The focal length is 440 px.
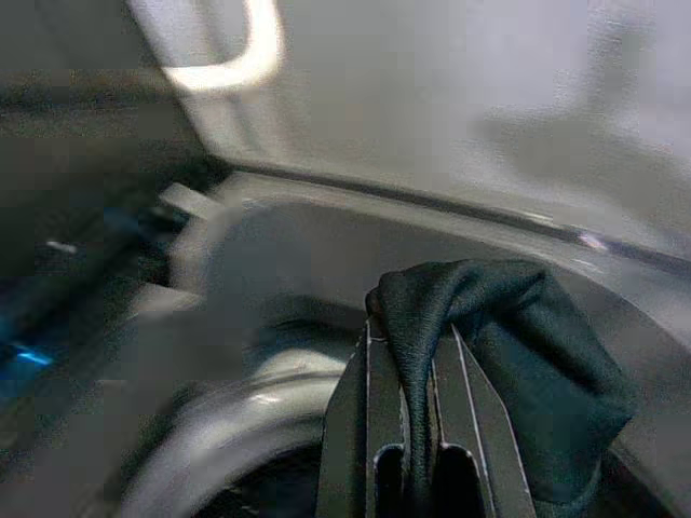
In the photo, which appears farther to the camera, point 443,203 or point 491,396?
point 443,203

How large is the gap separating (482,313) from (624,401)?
0.04m

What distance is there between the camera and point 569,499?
0.337 ft

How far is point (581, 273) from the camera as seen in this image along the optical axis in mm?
195

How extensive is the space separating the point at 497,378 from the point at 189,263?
0.19 metres

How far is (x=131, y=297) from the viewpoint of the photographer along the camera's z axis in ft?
0.77

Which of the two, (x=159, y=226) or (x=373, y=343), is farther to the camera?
(x=159, y=226)

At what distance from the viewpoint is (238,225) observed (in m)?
0.26

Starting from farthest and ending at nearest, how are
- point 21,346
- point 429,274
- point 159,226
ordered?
point 159,226 → point 21,346 → point 429,274

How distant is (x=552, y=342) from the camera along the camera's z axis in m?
0.11

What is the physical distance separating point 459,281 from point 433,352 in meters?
0.02

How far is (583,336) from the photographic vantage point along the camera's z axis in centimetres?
11.3

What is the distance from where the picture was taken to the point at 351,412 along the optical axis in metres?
0.07

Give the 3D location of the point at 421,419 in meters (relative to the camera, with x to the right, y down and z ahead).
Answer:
(0.012, 0.027, 0.073)

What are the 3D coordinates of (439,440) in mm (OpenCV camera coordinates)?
(14, 28, 68)

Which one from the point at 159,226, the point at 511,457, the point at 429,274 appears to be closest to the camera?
the point at 511,457

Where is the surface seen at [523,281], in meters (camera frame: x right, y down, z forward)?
(0.042, 0.006, 0.109)

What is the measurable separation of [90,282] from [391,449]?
8.10 inches

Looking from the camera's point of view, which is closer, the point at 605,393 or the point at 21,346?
the point at 605,393

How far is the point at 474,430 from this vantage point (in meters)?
0.07

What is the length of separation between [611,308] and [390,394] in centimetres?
15.6

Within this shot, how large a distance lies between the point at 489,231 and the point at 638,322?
7.3 centimetres

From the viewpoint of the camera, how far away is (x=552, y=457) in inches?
4.08
